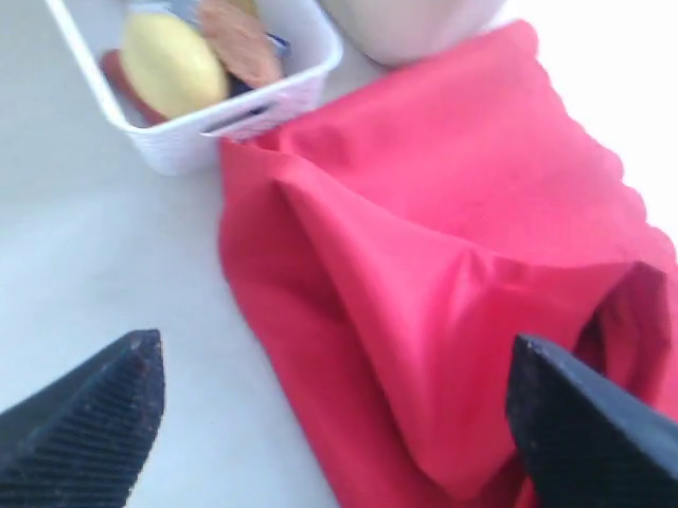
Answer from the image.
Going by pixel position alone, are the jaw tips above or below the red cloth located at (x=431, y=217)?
In the camera image, the jaw tips are below the red cloth located at (x=431, y=217).
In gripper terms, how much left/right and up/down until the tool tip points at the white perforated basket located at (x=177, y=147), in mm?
Move the gripper 103 mm to the left and 5 mm up.
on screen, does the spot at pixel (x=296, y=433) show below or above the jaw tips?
The spot at pixel (x=296, y=433) appears below the jaw tips in the shot.
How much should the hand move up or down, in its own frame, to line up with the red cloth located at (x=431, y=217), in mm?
The up/down offset of the red cloth located at (x=431, y=217) from the tool axis, in the gripper's frame, is 57 mm down.
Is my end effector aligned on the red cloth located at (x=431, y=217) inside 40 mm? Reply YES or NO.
NO
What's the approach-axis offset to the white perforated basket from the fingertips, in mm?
About 228 mm, forward only.
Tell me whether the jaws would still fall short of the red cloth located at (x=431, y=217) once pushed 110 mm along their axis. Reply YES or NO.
YES
